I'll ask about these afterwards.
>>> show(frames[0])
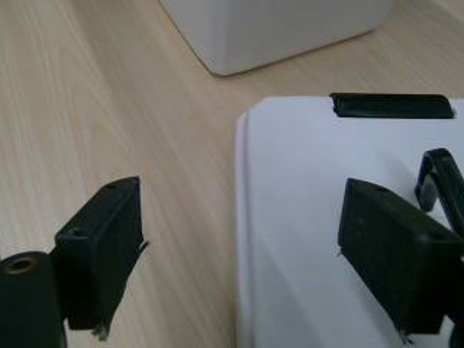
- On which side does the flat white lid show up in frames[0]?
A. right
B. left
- A
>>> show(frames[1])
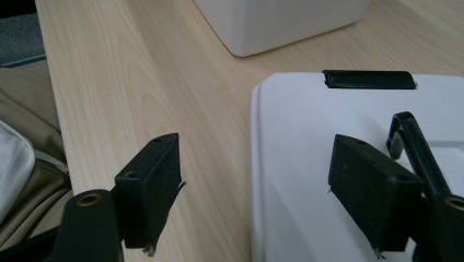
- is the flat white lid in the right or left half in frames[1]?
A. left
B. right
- B
